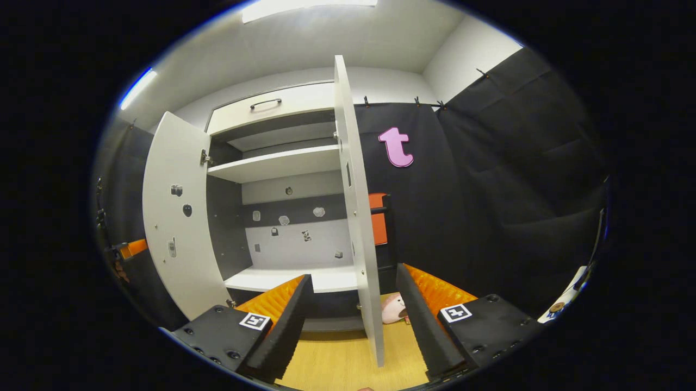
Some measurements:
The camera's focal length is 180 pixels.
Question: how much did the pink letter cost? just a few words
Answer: can't tell from the photo

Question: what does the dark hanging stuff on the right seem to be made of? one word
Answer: fabric

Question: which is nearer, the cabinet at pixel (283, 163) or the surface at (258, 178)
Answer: The cabinet at pixel (283, 163) sits closer.

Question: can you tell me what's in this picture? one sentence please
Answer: a fisheye view of a gripper with orange-lined fingers in front of an open white cabinet, with black curtains and a pink letter t off to the right.

